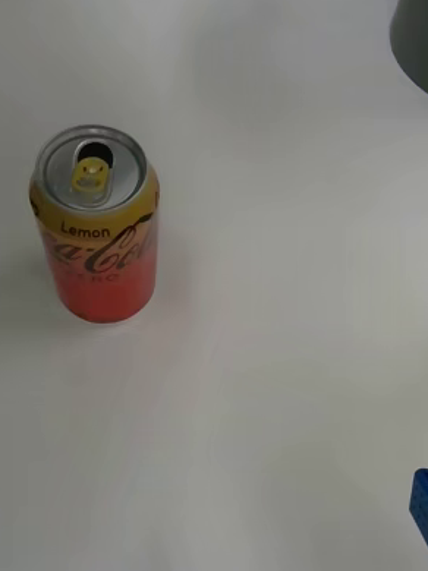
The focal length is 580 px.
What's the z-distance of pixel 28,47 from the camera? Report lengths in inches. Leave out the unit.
18.9
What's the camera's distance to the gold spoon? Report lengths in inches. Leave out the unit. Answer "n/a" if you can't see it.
n/a
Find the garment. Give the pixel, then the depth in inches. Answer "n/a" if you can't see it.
n/a
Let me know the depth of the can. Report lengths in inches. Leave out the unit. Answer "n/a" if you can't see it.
10.8
